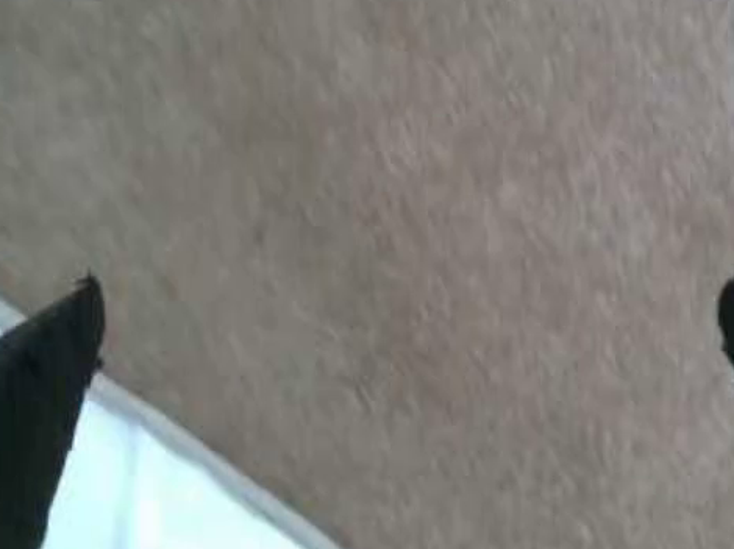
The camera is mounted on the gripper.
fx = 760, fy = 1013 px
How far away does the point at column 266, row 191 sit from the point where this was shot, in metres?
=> around 0.285 m
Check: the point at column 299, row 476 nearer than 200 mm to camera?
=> no
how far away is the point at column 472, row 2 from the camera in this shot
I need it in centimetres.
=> around 33.0 cm
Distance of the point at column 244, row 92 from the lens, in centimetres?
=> around 29.2 cm
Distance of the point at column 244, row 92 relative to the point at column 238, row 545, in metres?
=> around 0.128 m
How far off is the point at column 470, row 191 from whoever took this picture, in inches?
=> around 12.1 in
